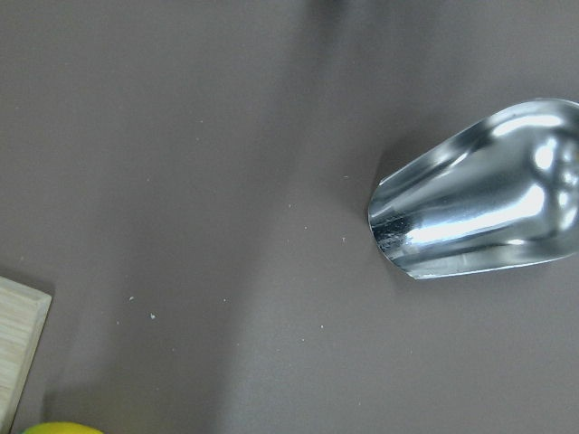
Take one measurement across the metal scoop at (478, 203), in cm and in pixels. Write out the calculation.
True span ≈ 9.3 cm
Edge pixels: (468, 128), (488, 269)
Apparent span = √((488 - 468)² + (269 - 128)²) = 142 px
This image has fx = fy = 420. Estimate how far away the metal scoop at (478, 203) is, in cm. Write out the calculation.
Distance = focal length · true span / apparent span = 420 · 9.3 / 142 = 27.5 cm
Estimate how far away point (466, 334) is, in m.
0.290
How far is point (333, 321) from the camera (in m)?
0.290
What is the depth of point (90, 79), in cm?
28.4
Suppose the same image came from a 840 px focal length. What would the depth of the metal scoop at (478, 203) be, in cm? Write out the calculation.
Distance = focal length · true span / apparent span = 840 · 9.3 / 142 = 55.0 cm
